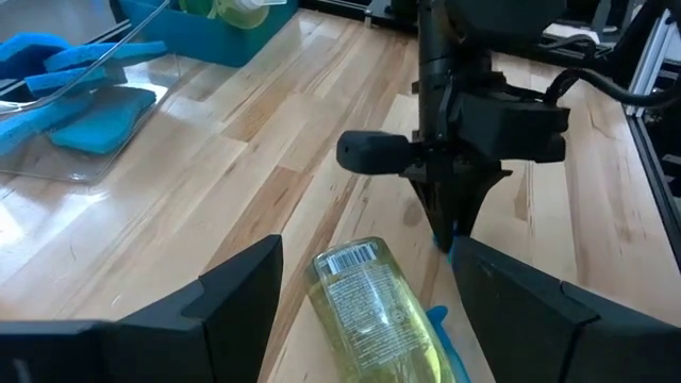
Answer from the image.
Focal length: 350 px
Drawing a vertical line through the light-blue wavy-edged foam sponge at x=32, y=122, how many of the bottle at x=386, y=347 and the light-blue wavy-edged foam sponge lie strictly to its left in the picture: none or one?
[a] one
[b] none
[b]

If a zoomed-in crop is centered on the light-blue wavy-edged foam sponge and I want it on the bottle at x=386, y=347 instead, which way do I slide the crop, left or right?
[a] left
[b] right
[b]

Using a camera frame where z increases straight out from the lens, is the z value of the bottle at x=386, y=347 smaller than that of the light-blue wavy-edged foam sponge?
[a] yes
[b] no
[a]

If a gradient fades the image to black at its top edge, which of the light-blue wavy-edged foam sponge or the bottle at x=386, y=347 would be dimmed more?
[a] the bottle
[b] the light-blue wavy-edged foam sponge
[b]

